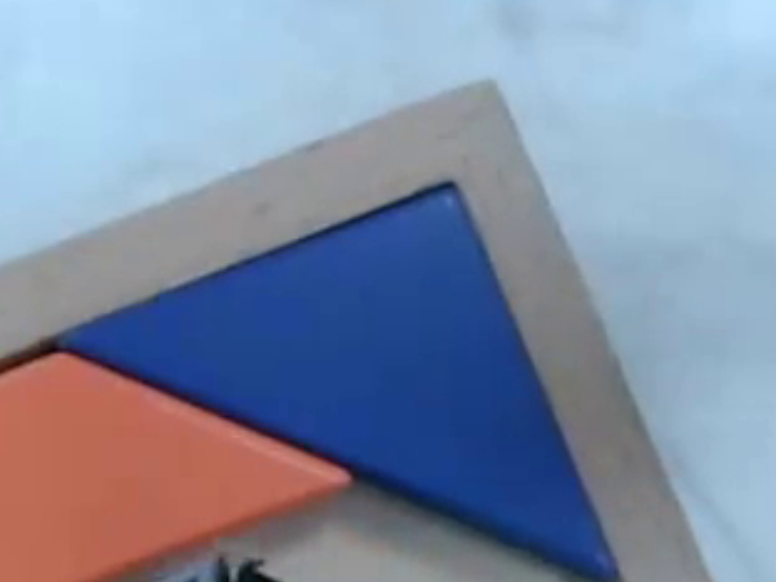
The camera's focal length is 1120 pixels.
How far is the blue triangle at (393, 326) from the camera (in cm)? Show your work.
Physical size ≈ 3.4 cm
Edges: (335, 461), (454, 187)
Size in pixels = √((454 - 335)² + (461 - 187)²) = 299 px
Depth = focal length × physical size / size in pixels = 1120 × 3.4 / 299 = 12.7 cm
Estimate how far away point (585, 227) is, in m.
0.14
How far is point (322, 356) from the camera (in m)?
0.12
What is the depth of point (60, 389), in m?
0.12
